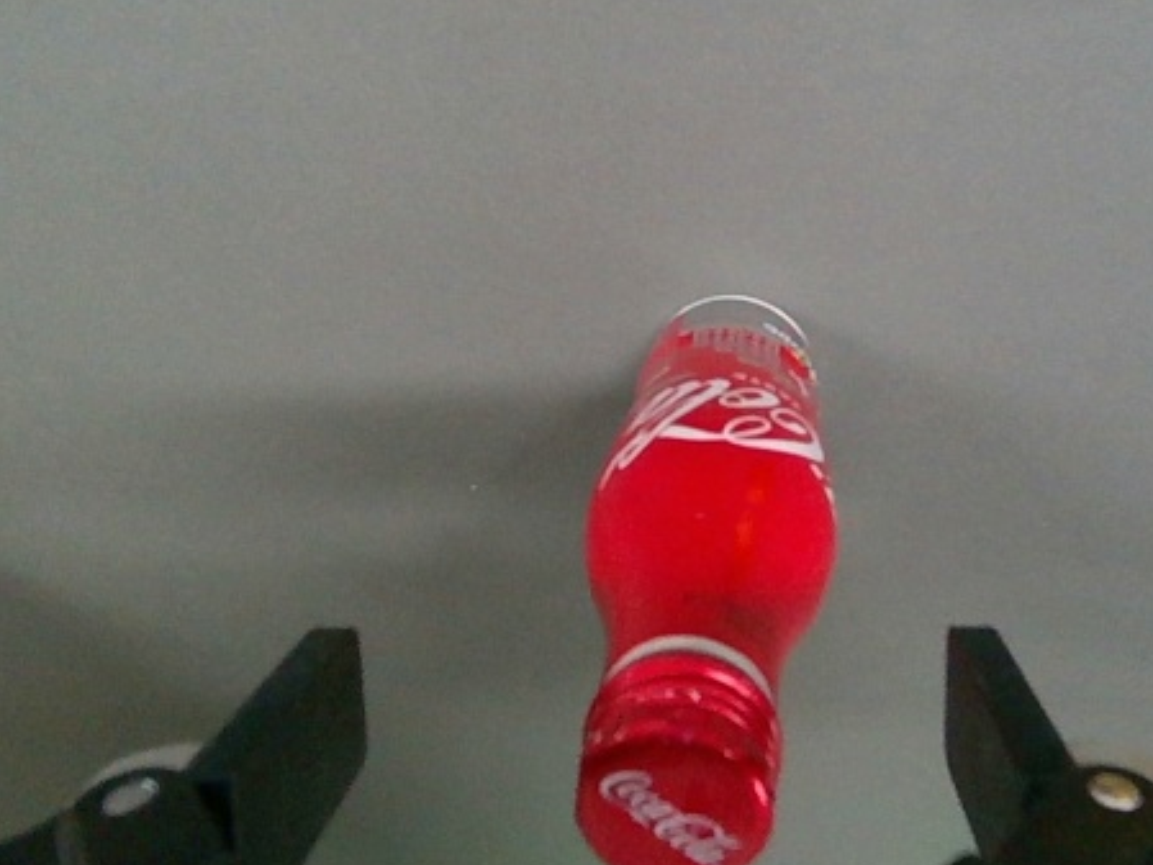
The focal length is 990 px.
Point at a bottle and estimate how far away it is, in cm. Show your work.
Position in the image: (712, 509)
Edges: (592, 589), (820, 598)
Span in the image = sqrt((820 - 592)**2 + (598 - 589)**2) = 228 px
Real span ~ 4.1 cm
Distance = focal length * real span / span in the image = 990 * 4.1 / 228 = 17.8 cm
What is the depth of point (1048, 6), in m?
0.281
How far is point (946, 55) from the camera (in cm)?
28.5
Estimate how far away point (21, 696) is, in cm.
34.7
